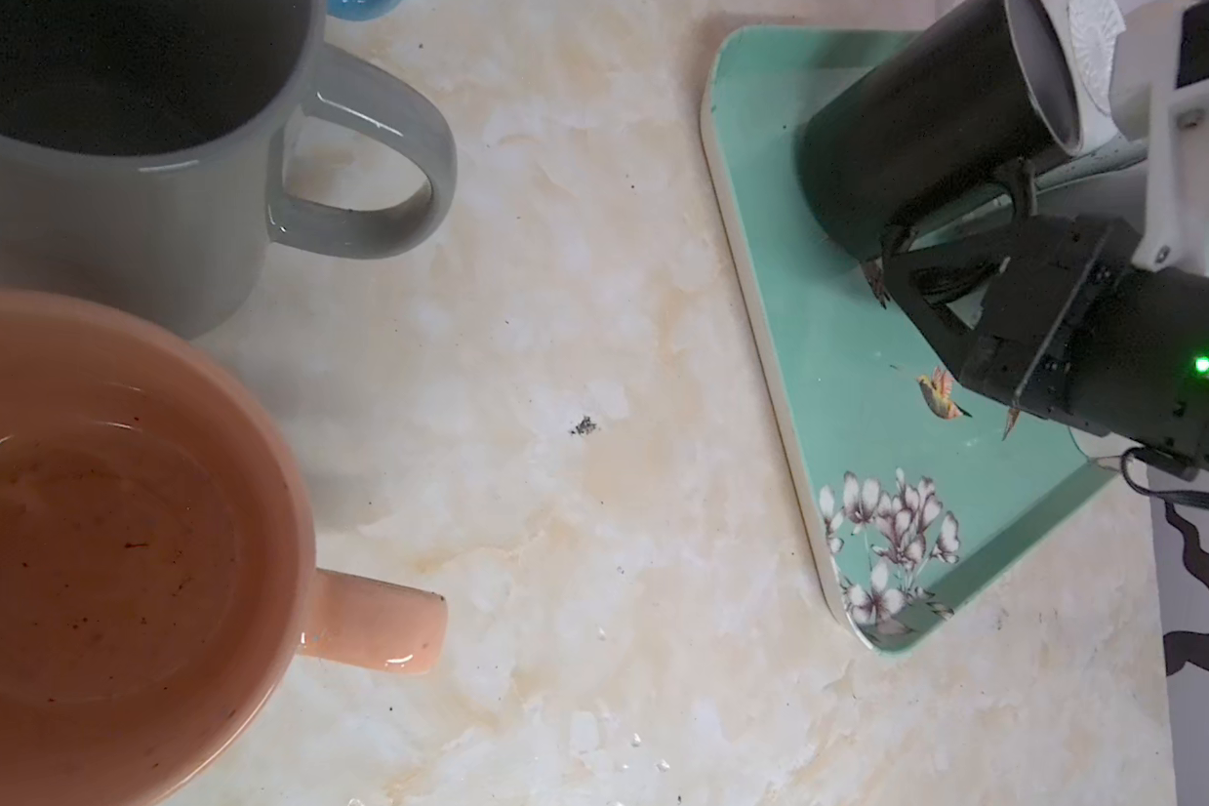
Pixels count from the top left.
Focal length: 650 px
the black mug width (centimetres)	8
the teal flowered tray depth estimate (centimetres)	39
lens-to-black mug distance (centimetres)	30
